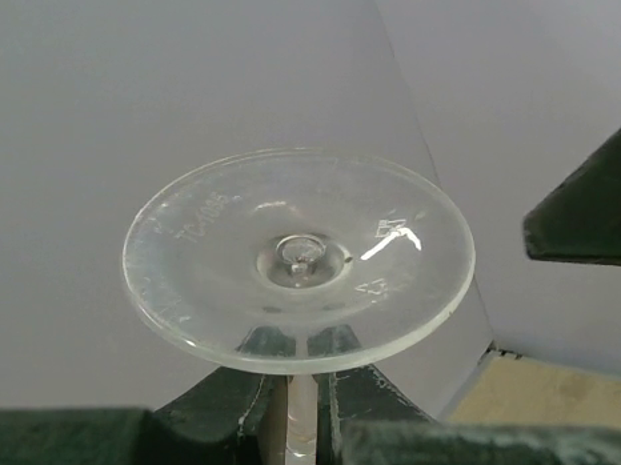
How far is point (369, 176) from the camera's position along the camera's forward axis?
117 millimetres

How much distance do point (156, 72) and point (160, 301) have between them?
50.7 centimetres

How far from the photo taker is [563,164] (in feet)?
2.15

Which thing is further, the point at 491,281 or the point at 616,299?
the point at 491,281

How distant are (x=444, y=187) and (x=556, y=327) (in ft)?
0.92

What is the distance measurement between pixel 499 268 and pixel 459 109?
267mm

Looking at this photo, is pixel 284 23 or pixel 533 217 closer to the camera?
pixel 533 217

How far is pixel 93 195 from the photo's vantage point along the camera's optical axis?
0.51 metres

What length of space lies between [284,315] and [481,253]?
79.9 centimetres

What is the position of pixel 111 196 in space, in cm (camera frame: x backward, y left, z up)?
(-51.8, 19.5, 3.5)

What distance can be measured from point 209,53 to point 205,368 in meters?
0.35

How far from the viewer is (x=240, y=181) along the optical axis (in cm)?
11.4

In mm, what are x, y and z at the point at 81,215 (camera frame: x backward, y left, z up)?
(-503, 217, 16)

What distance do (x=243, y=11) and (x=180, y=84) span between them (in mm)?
122

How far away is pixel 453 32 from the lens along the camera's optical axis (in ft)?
2.21

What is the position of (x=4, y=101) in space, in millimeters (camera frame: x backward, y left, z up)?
(-462, 266, 114)

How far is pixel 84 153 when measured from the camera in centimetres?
50.3

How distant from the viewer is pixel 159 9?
1.774ft

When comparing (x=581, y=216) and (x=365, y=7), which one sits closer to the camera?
(x=581, y=216)

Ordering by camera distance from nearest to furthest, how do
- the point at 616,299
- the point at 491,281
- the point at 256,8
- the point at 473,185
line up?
the point at 256,8 < the point at 616,299 < the point at 473,185 < the point at 491,281

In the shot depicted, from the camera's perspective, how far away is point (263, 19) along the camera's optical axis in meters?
0.62

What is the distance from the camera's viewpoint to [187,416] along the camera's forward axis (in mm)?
74

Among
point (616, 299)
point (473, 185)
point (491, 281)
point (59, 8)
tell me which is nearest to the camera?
point (59, 8)
